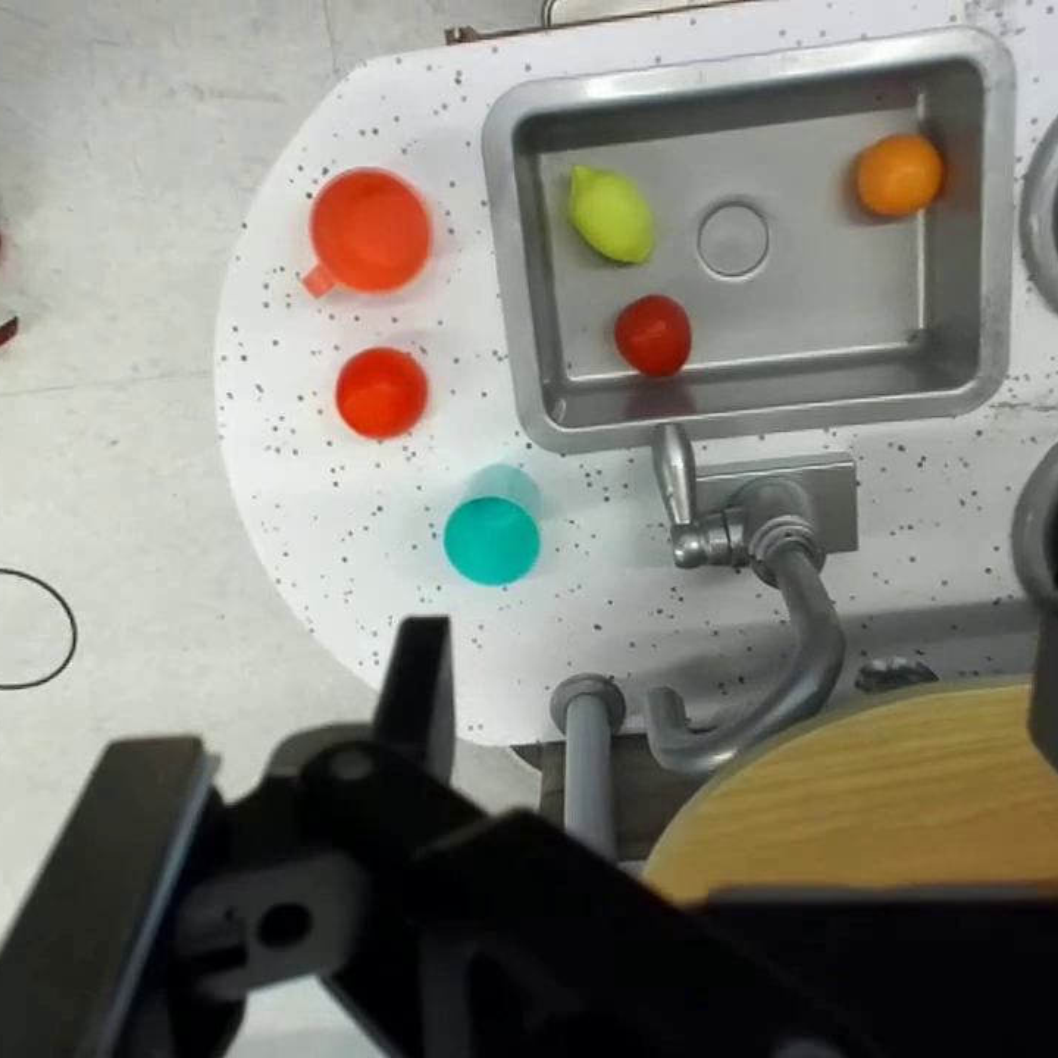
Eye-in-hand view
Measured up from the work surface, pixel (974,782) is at 23.8 centimetres.
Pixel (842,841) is 24.0 centimetres above the work surface.
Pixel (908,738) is 23.6 centimetres above the work surface.
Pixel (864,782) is 23.8 centimetres above the work surface.
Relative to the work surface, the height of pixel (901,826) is 24.0 centimetres.
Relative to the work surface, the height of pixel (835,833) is 24.0 centimetres.
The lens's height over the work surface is 55.2 centimetres.
